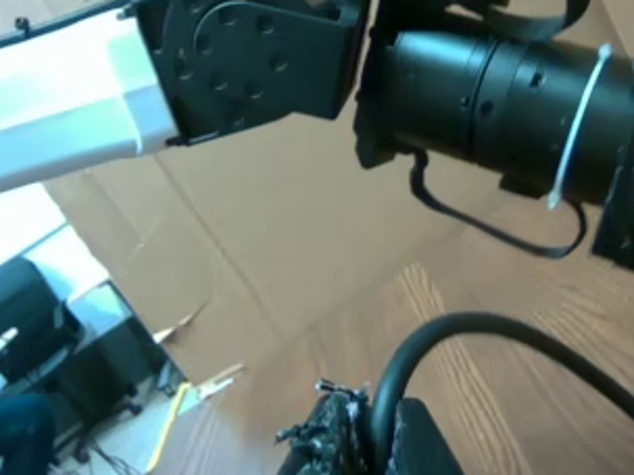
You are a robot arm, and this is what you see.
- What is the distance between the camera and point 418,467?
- approximately 7.2 centimeters
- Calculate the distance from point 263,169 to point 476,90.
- approximately 72.8 centimeters
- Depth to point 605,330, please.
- approximately 56.4 centimeters
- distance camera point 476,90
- approximately 23.6 centimeters
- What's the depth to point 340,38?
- approximately 23.5 centimeters
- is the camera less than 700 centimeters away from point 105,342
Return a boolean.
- true
